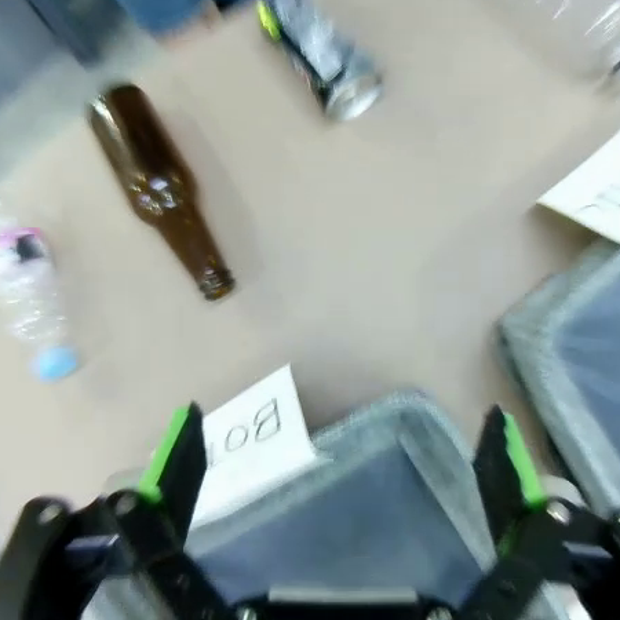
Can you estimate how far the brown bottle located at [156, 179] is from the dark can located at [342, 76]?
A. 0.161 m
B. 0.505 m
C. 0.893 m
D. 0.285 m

A

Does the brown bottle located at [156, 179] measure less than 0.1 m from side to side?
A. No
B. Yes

B

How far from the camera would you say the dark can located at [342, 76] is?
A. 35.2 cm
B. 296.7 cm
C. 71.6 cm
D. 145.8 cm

A

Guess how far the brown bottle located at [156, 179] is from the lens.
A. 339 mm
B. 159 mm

A

